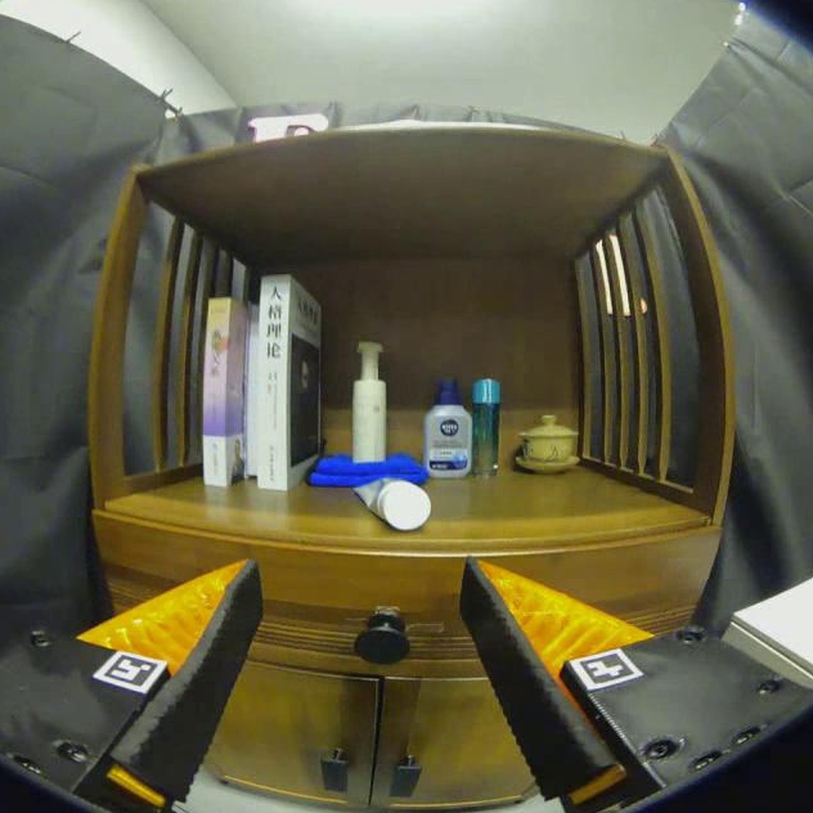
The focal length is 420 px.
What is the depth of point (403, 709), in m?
0.25
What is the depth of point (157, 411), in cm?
40.8
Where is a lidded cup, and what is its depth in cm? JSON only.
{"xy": [548, 444], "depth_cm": 50.1}
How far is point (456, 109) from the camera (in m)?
1.24
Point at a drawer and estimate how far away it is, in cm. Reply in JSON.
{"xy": [308, 589], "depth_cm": 27.5}
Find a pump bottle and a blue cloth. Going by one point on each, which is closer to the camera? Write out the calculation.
Pump bottle: at (369, 403), depth: about 52.7 cm
Blue cloth: at (365, 470), depth: about 46.8 cm
Comparison: 46.8 < 52.7
Answer: blue cloth
